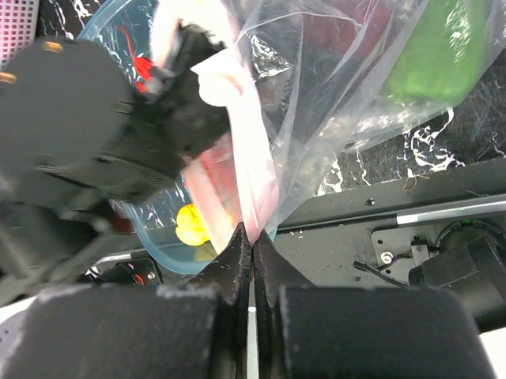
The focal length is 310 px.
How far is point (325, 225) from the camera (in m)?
0.412
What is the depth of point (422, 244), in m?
0.349
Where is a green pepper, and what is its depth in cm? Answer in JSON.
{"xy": [439, 65], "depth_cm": 27.0}
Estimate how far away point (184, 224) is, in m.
0.450
